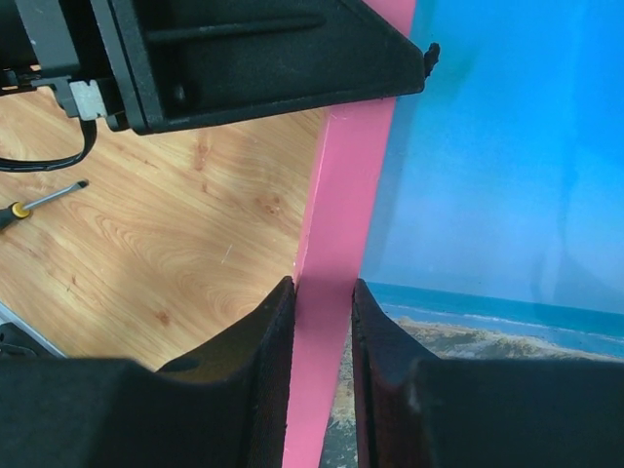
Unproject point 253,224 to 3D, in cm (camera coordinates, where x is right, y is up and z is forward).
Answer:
(-5.2, 0.8, 38.4)

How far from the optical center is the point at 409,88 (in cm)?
12.8

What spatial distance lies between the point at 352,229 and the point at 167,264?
1.091 ft

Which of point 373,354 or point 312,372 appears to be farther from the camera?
point 312,372

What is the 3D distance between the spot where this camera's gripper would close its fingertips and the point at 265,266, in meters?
0.24

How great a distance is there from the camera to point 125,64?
0.11 meters

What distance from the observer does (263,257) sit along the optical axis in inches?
15.03

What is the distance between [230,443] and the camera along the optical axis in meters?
0.06

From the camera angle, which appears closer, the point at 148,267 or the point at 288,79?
the point at 288,79

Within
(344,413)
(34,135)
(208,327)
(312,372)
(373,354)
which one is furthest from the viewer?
(34,135)

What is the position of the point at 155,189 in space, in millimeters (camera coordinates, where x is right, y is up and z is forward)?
(-155, 44, 429)

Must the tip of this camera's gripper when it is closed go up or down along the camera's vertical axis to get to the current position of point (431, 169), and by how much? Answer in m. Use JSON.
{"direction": "up", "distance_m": 0.047}

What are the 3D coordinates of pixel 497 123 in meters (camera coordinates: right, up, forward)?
(0.080, 0.047, 0.173)

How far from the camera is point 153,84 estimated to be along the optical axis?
110mm

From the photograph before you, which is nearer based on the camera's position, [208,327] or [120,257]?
[208,327]

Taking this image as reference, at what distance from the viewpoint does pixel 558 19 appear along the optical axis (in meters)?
0.16

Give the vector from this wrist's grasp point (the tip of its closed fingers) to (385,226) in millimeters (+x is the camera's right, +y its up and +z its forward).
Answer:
(28, 22, 37)

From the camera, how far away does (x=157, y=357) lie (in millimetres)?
444

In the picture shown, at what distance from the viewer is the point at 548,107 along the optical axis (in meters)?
0.17

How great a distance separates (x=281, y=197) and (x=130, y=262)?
0.628 feet

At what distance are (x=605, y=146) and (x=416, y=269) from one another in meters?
0.10

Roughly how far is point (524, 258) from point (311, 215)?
0.11m

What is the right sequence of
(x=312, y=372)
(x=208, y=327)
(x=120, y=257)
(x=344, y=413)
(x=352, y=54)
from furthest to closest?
1. (x=120, y=257)
2. (x=208, y=327)
3. (x=344, y=413)
4. (x=312, y=372)
5. (x=352, y=54)

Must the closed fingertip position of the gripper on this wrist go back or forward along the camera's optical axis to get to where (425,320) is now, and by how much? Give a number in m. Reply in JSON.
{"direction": "forward", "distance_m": 0.048}

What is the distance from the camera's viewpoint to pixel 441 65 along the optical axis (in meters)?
0.17

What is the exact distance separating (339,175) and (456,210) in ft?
0.25
